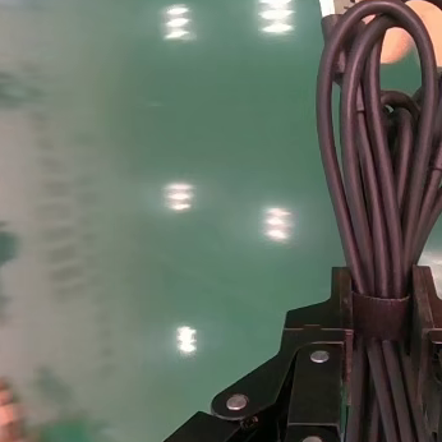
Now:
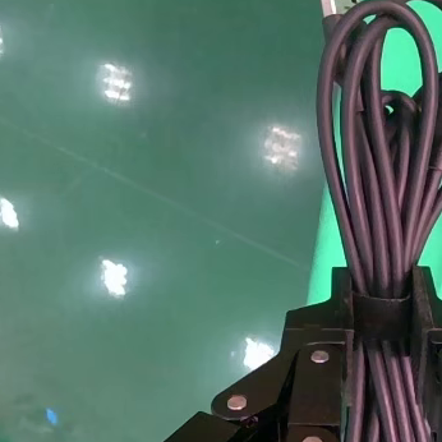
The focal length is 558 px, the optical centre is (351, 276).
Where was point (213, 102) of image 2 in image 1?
hidden
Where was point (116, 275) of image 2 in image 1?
hidden
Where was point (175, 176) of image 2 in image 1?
hidden
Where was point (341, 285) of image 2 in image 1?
on the gripper
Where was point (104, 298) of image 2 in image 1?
out of view
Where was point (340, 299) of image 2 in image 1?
on the gripper
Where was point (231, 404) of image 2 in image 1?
on the gripper
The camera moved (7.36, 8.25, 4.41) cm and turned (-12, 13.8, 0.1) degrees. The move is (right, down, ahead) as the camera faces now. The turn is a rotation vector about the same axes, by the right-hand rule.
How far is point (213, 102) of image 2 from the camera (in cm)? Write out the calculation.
Match in image 1: hidden, so can't triangulate
Estimated depth ≈ 48.8 cm
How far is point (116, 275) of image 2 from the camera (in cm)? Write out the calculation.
Match in image 1: hidden, so can't triangulate
Estimated depth ≈ 66.0 cm
